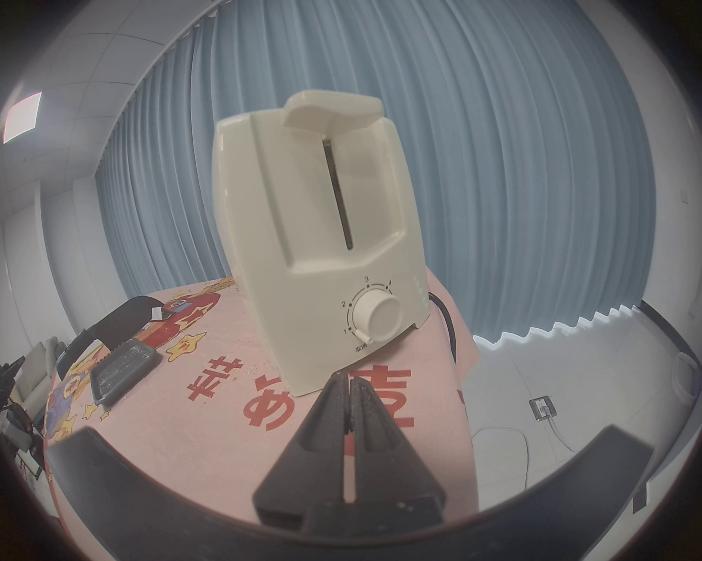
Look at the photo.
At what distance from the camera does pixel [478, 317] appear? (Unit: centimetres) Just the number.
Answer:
93.9
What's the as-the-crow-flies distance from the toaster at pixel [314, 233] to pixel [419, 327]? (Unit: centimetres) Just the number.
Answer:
11.2
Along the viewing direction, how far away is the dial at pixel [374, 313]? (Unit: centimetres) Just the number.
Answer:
9.9
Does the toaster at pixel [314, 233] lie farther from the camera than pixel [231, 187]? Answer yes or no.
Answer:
Yes.
